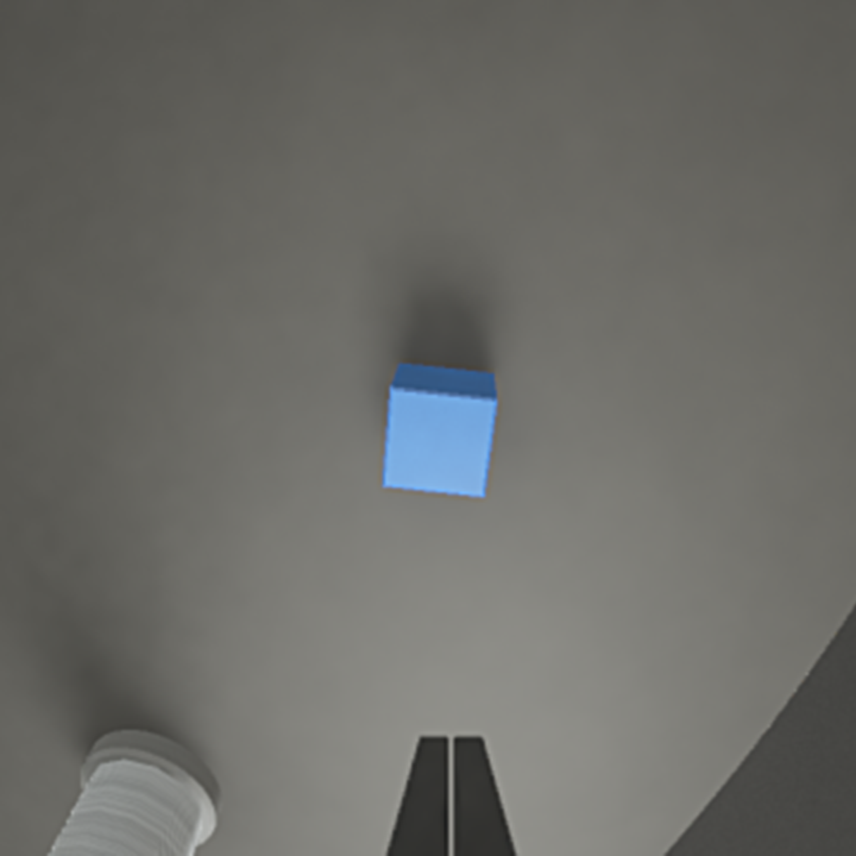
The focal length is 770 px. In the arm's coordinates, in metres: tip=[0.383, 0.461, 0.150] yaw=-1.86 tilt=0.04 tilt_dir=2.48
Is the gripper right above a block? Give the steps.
Block: at (441, 429)
Going straight down, the gripper lands at: (458, 460)
Error right in the image ≈ -0.007 m
Error up in the image ≈ 0.013 m
Image right, in the arm's axes = (cos(yaw), sin(yaw)) = (cos(-1.86), sin(-1.86)) = (-0.285, -0.958)
Image up, in the arm's axes = (-sin(yaw), cos(yaw)) = (0.958, -0.285)
Move = error right × image right + error up × image up = -0.007 × (-0.285, -0.958) + 0.013 × (0.958, -0.285) = (0.014, 0.003) m
Target = tip + move = (0.383, 0.461) + (0.014, 0.003) = (0.397, 0.464) m
Length of the move = √(0.014² + 0.003²) = 0.014 m
Lined up (within 0.02 m)? 0.014 < 0.02, so yes
